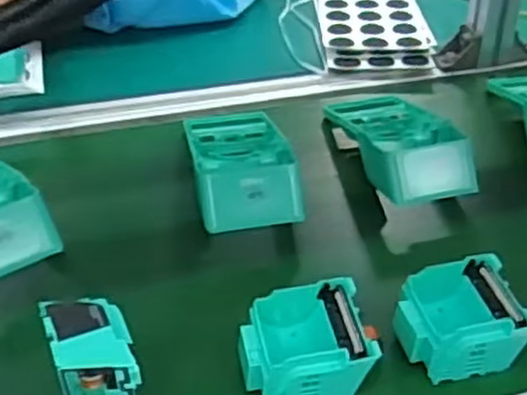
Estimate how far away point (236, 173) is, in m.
0.628
